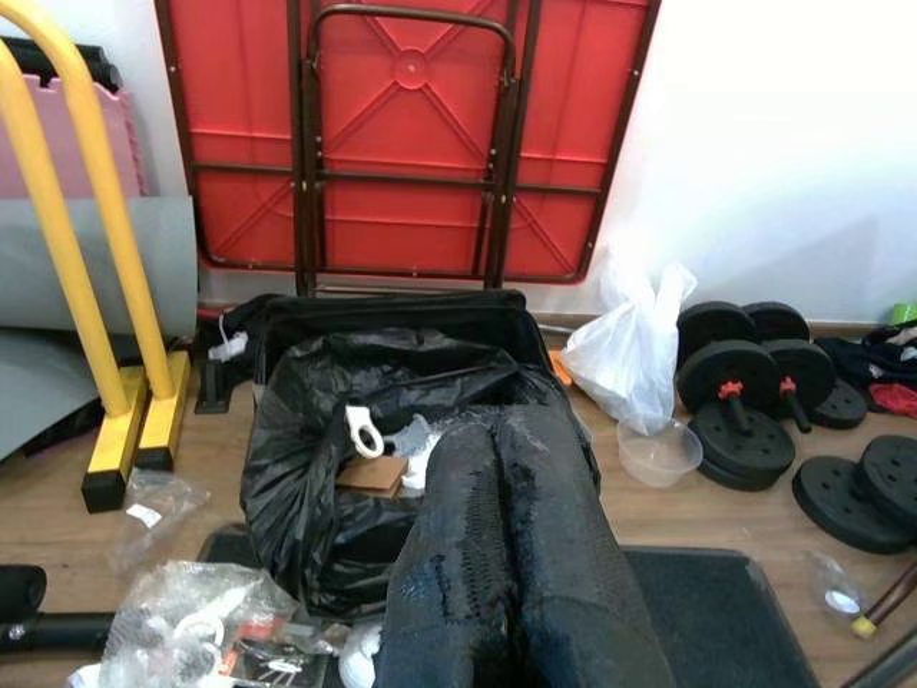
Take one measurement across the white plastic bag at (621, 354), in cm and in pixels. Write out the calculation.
Real size ≈ 31.9 cm
Edge pixels: (611, 414), (637, 269)
Size in the image = √((637 - 611)² + (414 - 269)²) = 147 px
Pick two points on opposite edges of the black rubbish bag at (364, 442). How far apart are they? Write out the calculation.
Real size ≈ 50.9 cm
Edge pixels: (240, 497), (547, 362)
Size in the image = √((547 - 240)² + (497 - 362)²) = 335 px
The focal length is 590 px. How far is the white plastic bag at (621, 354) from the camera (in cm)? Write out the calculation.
Distance = focal length × real size / size in the image = 590 × 31.9 / 147 = 128.0 cm
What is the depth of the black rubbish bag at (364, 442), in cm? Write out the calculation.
Distance = focal length × real size / size in the image = 590 × 50.9 / 335 = 89.6 cm
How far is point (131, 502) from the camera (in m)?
0.940
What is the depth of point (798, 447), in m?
1.278
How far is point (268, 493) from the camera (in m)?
0.748
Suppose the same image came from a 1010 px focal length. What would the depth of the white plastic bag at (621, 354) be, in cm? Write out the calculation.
Distance = focal length × real size / size in the image = 1010 × 31.9 / 147 = 219.2 cm
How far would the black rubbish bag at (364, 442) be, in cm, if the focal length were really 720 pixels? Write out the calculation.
Distance = focal length × real size / size in the image = 720 × 50.9 / 335 = 109.4 cm
